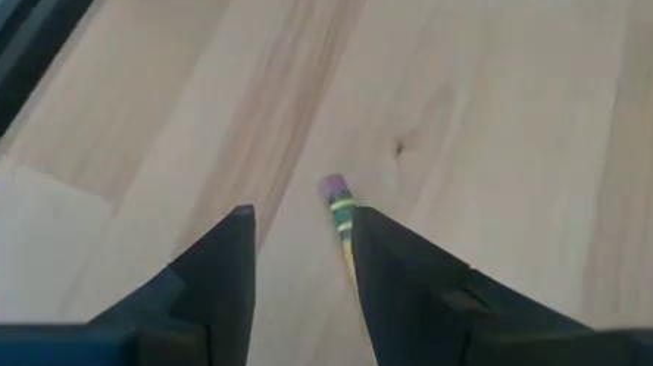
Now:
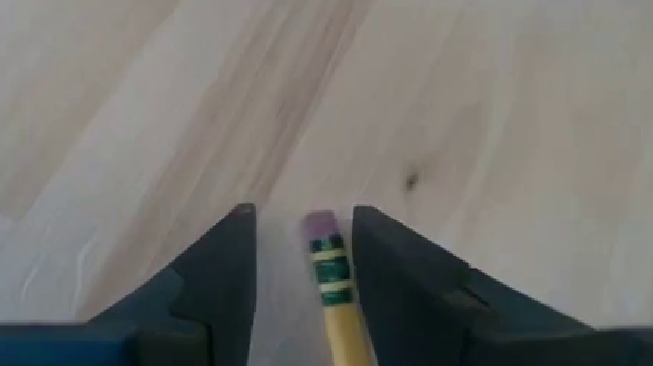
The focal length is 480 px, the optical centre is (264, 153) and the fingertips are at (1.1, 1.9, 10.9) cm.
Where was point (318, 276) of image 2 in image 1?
[336, 222]
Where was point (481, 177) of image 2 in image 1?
[452, 143]
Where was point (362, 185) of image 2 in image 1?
[362, 155]
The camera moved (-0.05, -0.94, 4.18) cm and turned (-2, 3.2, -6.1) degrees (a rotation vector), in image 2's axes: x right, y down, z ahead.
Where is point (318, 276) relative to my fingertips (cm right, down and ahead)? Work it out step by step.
In image 1: (336, 222)
Lens distortion: small
Corrected for the turn = (336, 222) rotated by (2, -3.2, 6.1) degrees = (302, 210)
Parallax in y = 210 − 276 = -66 px
Pixels from centre = 210 − 153 = 57 px
Depth = (focal length × move down − pixels from centre × move ahead) ÷ parallax = (480 × (-0.94) − 57 × 4.18) ÷ (-66) = (-451.2 − 238.26) ÷ (-66) = -689.46 ÷ (-66) = 10.4 cm
Right of the camera = (x − centre x) × depth ÷ focal length = (318 − 264) × 10.4 ÷ 480 = 1.2 cm
Down from the camera = (y − centre y) × depth ÷ focal length = (276 − 153) × 10.4 ÷ 480 = 2.7 cm
Offset = (right, down, depth) − fingertips = (1.2, 2.7, 10.4) − (1.1, 1.9, 10.9) = (0.1, 0.8, -0.5) cm
Between the fingers? yes
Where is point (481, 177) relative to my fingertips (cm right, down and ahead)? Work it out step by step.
In image 1: (452, 143)
Lens distortion: small
Corrected for the turn = (452, 143) rotated by (2, -3.2, 6.1) degrees = (423, 145)
Parallax in x = 423 − 481 = -58 px
Pixels from centre = 423 − 264 = 159 px
Depth = (focal length × move right − pixels from centre × move ahead) ÷ parallax = (480 × (-0.05) − 159 × 4.18) ÷ (-58) = (-24 − 664.62) ÷ (-58) = -688.62 ÷ (-58) = 11.9 cm
Right of the camera = (x − centre x) × depth ÷ focal length = (481 − 264) × 11.9 ÷ 480 = 5.4 cm
Down from the camera = (y − centre y) × depth ÷ focal length = (177 − 153) × 11.9 ÷ 480 = 0.6 cm
Offset = (right, down, depth) − fingertips = (5.4, 0.6, 11.9) − (1.1, 1.9, 10.9) = (4.3, -1.3, 1.0) cm
Between the fingers? maybe
